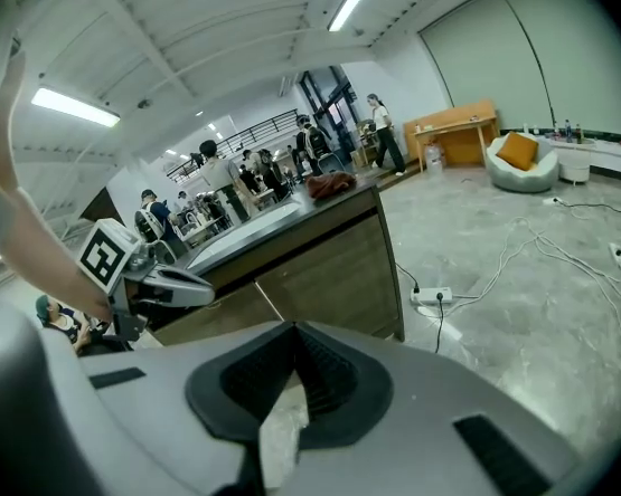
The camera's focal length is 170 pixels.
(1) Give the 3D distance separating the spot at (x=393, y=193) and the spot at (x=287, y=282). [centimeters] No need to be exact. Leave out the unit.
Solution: 263
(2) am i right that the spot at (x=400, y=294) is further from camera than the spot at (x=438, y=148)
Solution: No.
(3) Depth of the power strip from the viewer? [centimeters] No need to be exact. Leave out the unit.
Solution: 83
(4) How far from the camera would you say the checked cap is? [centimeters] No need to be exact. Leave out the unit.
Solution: Can't see any checked cap.
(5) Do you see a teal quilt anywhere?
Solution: No.
